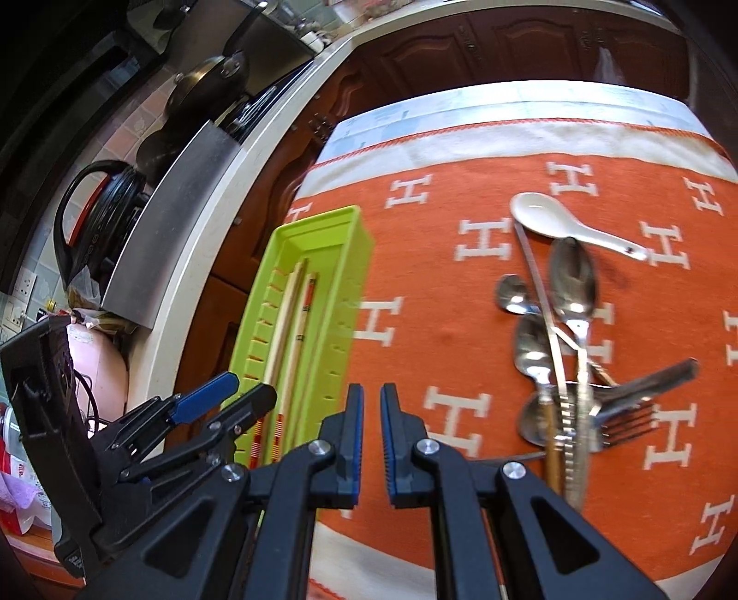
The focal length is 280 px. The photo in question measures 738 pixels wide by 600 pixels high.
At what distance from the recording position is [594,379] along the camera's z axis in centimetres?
14.0

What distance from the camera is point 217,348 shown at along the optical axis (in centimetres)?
38.2

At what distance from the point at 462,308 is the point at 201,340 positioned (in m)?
0.350

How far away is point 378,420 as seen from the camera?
0.705 ft

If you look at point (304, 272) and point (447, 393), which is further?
point (304, 272)

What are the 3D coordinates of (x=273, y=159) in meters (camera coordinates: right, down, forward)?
(-0.173, -0.286, 0.427)

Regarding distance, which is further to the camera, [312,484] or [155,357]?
[155,357]

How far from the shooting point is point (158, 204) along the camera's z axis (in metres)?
0.304

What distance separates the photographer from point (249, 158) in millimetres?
369

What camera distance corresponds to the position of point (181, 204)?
33.6 cm

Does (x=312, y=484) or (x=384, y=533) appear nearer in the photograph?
(x=312, y=484)

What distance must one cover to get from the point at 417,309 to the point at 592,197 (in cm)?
19.6

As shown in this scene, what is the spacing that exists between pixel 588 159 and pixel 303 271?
1.118 feet

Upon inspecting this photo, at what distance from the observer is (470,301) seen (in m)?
0.210

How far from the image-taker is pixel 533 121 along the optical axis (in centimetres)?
23.0

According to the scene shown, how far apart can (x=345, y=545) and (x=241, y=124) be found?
708 mm

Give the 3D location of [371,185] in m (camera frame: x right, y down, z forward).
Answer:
(0.002, -0.164, 0.321)
